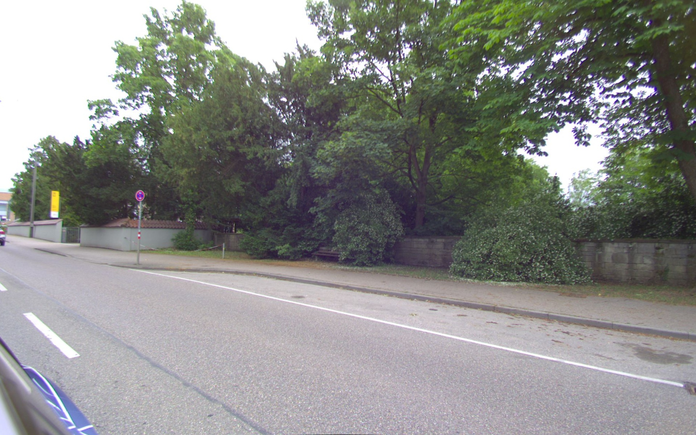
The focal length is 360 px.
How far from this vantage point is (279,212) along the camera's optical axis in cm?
1903

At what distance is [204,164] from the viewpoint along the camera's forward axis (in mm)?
17310

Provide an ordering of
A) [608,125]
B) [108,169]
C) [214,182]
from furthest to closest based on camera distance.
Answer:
[108,169]
[214,182]
[608,125]

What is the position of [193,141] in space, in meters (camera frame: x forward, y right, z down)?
(15.27, -6.31, -3.05)

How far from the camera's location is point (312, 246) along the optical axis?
17.5 m

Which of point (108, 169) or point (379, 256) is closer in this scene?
point (379, 256)

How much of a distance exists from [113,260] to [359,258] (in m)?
11.8

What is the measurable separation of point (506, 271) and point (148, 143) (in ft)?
75.2

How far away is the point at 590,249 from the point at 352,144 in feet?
27.6

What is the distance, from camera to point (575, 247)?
11038 millimetres

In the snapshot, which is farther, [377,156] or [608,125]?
[608,125]

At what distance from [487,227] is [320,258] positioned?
26.2 feet

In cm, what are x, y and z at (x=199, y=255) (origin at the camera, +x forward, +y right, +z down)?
(2123, -837, 223)

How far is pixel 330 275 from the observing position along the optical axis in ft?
40.8

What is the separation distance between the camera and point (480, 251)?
36.9 feet

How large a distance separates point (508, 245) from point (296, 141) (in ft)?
37.9

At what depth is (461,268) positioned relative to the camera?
39.0ft

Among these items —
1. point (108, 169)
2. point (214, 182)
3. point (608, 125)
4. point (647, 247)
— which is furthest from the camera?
point (108, 169)

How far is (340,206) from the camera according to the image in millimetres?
17126

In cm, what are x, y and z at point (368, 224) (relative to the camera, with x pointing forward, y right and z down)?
(1471, 103, 32)

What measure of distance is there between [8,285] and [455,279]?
11.9 meters

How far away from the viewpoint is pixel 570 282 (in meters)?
10.4
